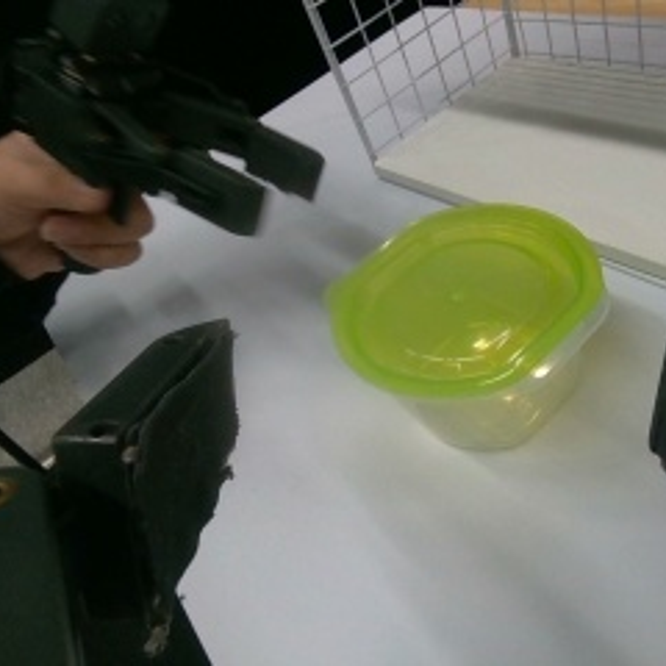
Operator: What is the distance between the camera and the lid near (462, 303)?
Robot: The lid near (462, 303) appears at a camera distance of 23.6 centimeters.
Operator: How wide is the lid near (462, 303) where the fingers would close on it?
Robot: The lid near (462, 303) measures 10.0 centimeters across.
